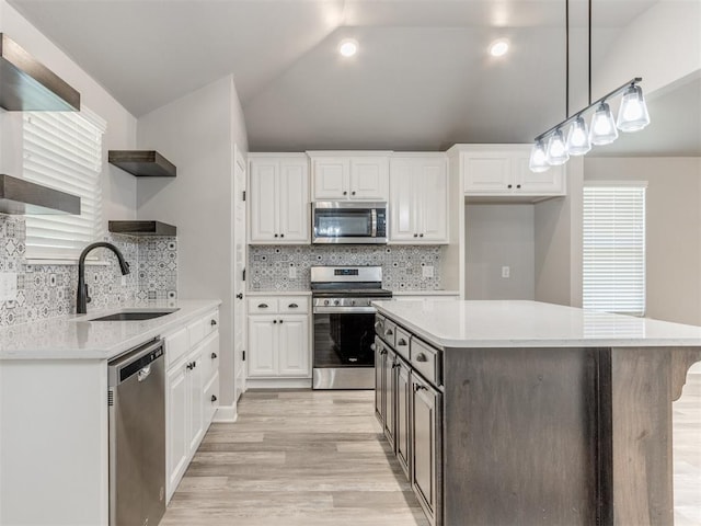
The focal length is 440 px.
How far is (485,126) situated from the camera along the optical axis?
4559 millimetres

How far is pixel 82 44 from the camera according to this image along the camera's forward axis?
2.42 metres

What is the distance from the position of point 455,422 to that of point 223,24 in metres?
2.73

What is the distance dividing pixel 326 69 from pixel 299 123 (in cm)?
66

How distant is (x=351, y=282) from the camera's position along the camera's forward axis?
188 inches

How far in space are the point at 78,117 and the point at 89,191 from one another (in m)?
0.42

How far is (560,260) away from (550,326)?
9.81 feet

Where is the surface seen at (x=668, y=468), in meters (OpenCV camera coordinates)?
(1.19, 0.77, 1.65)

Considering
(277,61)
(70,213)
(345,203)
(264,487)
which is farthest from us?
(345,203)

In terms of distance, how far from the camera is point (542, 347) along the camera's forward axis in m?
1.68

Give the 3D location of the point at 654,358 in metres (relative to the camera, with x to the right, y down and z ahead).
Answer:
(1.14, 0.36, 1.66)

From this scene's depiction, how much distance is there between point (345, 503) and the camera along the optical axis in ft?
7.23

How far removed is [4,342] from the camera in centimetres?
154

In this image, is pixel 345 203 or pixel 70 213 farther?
pixel 345 203

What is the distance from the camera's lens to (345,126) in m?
4.51

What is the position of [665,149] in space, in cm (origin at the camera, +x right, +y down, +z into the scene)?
(351, -126, 495)

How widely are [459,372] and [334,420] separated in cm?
195

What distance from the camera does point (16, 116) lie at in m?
2.02

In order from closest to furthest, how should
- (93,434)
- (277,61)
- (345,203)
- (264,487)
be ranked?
1. (93,434)
2. (264,487)
3. (277,61)
4. (345,203)

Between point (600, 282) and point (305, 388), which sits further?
point (600, 282)

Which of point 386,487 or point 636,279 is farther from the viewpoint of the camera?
point 636,279

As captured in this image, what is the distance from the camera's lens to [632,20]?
3604mm

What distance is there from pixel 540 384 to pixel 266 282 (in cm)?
347
